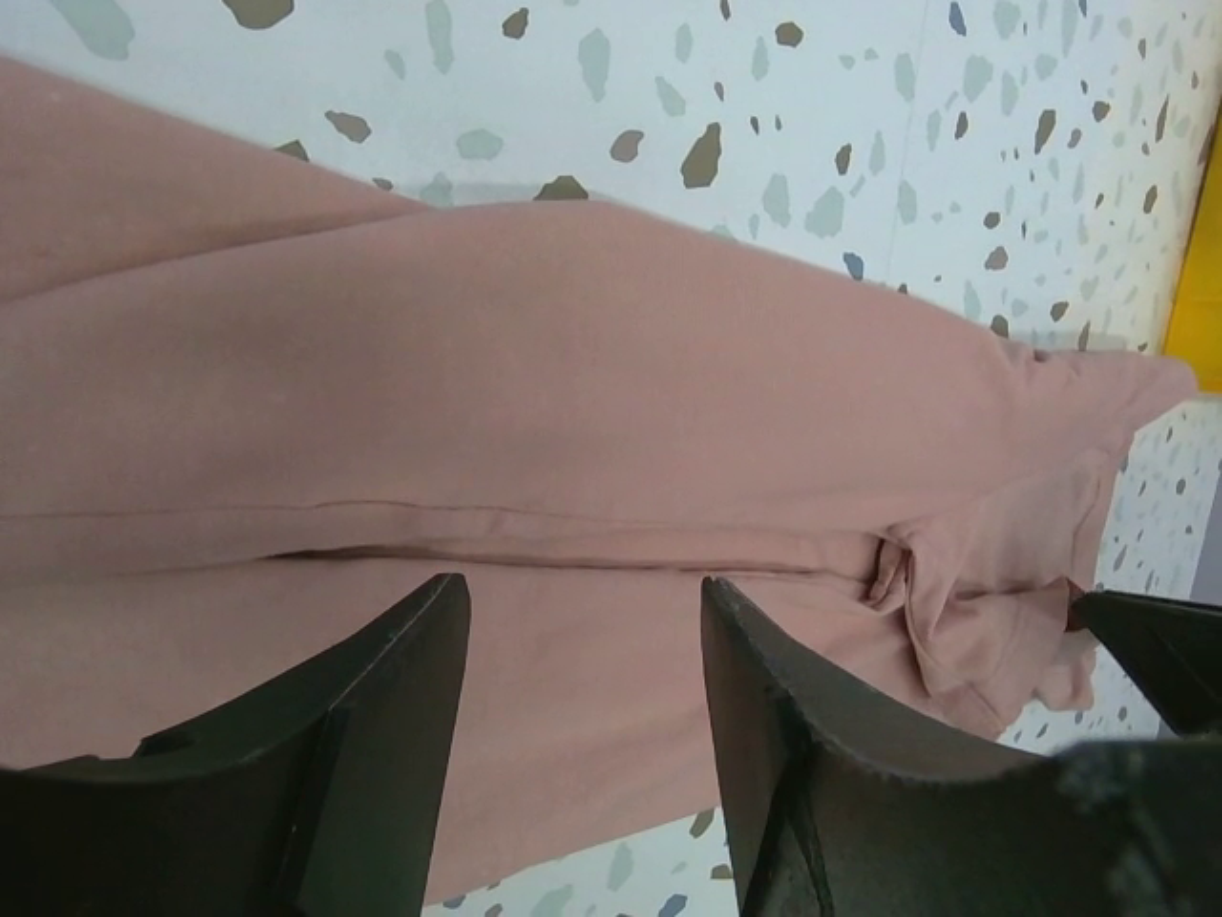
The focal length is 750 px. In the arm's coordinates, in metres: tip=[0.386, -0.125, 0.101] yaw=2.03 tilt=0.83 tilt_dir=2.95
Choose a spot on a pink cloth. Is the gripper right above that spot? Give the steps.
Pink cloth: pixel (587, 409)
Going straight down, the gripper lands at: (432, 496)
Error right in the picture ≈ 0.051 m
Error up in the picture ≈ 0.022 m
Picture right, in the arm's axes = (cos(yaw), sin(yaw)) = (cos(2.03), sin(2.03)) = (-0.443, 0.896)
Picture up, in the arm's axes = (-sin(yaw), cos(yaw)) = (-0.896, -0.443)
Move = error right × picture right + error up × picture up = 0.051 × (-0.443, 0.896) + 0.022 × (-0.896, -0.443) = (-0.042, 0.036) m
Goal = tip + move = (0.386, -0.125) + (-0.042, 0.036) = (0.344, -0.089) m
Length of the move = √((-0.042)² + 0.036²) = 0.055 m
Lined up (within 0.02 m)? 0.055 ≥ 0.02, so no
